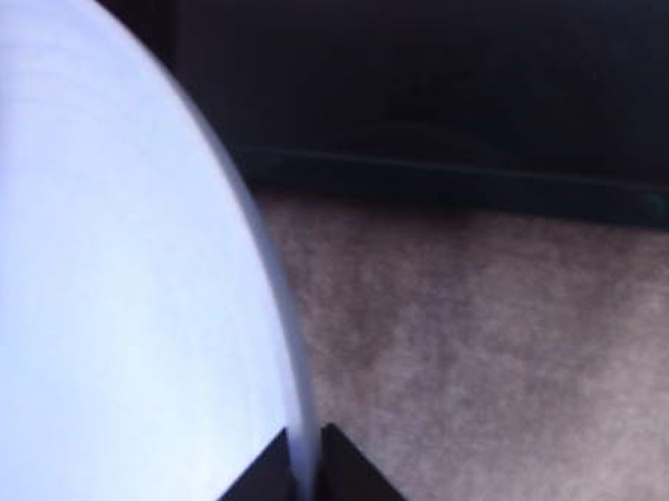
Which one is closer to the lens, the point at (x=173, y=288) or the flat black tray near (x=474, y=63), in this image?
the point at (x=173, y=288)
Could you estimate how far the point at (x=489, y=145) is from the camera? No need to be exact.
roughly 18 cm
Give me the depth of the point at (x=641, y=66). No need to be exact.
roughly 16 cm
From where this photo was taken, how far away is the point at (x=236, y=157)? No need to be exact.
roughly 22 cm
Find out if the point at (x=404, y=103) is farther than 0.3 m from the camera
no
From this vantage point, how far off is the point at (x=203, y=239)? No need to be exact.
roughly 13 cm
